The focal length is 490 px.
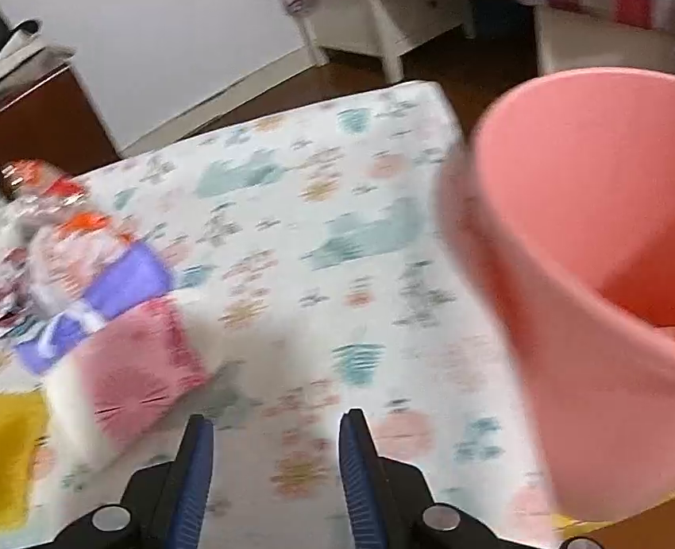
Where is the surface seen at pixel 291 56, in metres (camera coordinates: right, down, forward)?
(-0.146, -0.772, 1.611)

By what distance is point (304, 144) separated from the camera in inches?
12.95

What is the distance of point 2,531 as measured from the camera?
6.77 inches

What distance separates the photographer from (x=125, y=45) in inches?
48.75

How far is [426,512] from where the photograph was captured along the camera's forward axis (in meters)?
0.079

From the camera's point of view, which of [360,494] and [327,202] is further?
[327,202]

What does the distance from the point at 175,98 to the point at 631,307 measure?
1445 mm

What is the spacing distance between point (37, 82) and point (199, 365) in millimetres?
548

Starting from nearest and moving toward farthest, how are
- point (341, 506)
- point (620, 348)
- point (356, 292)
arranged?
point (620, 348) < point (341, 506) < point (356, 292)

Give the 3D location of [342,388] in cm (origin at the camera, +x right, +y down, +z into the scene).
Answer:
(0.3, 4.7, 19.9)

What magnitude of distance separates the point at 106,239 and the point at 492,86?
51.24 inches

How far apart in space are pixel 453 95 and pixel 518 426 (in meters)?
1.297

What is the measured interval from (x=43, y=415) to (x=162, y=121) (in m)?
1.420

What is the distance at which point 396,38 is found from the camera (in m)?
1.366

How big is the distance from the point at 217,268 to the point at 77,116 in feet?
1.521

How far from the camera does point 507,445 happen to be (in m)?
0.156

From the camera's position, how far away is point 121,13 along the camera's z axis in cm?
117.8

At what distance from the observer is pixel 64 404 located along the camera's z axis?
0.596 ft

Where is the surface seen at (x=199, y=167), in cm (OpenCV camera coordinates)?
(-9.9, -7.9, 34.1)

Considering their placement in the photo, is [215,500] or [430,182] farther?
[430,182]

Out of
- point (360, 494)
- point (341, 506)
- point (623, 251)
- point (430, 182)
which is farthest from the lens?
point (623, 251)

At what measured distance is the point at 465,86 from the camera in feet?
4.343

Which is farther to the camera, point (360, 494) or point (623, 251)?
point (623, 251)
